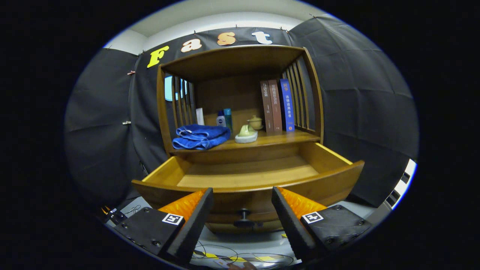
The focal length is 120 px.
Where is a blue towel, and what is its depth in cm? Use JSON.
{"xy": [200, 137], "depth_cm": 40.4}
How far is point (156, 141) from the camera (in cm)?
106.1
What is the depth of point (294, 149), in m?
0.482
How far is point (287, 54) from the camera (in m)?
0.334
